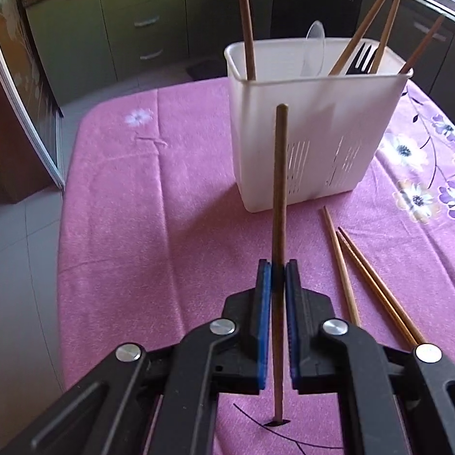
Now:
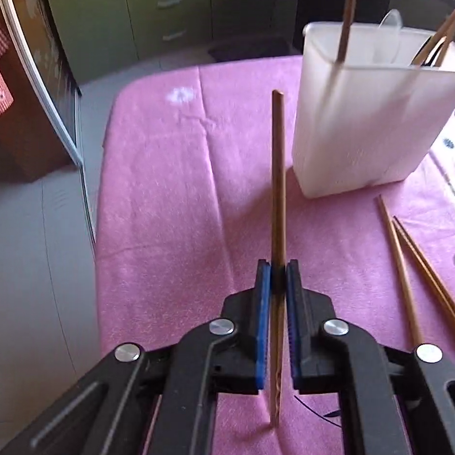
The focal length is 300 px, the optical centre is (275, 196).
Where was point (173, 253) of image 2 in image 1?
[124, 267]
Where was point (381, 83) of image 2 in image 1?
[297, 96]
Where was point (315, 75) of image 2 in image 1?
[234, 93]
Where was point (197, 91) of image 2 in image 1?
[153, 113]
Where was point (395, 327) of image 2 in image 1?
hidden
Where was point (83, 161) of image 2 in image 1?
[64, 181]
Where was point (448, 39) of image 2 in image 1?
[382, 44]
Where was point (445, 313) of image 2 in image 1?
[395, 323]
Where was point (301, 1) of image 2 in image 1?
[275, 16]
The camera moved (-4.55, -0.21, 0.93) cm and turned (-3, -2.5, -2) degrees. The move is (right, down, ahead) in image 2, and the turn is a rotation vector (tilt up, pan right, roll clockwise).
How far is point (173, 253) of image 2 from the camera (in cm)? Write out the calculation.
Match in image 1: (124, 267)
Lens distortion: too large to triangulate
Depth by eye: about 25.9 cm
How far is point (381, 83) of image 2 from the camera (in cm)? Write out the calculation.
Match in image 1: (297, 96)
Lens distortion: too large to triangulate
Depth by eye: about 18.3 cm
